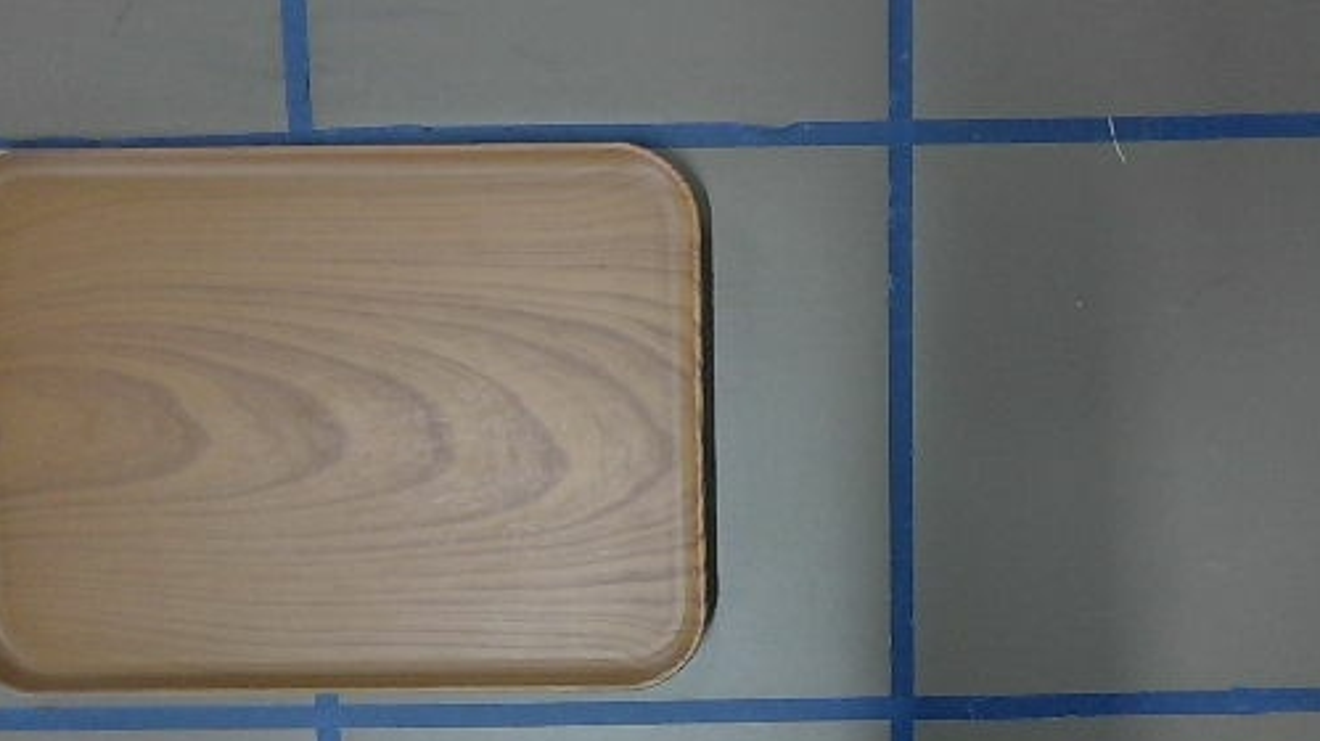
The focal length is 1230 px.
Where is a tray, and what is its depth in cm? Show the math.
Pixel: (313, 416)
Endpoints: (327, 149), (331, 686)
Size in the image = √((331 − 327)² + (686 − 149)²) = 537 px
True size ≈ 22.4 cm
Depth = focal length × true size ÷ size in the image = 1230 × 22.4 ÷ 537 = 51.3 cm
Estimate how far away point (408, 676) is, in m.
0.52
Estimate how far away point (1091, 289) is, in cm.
50.5
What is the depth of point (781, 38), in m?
0.50
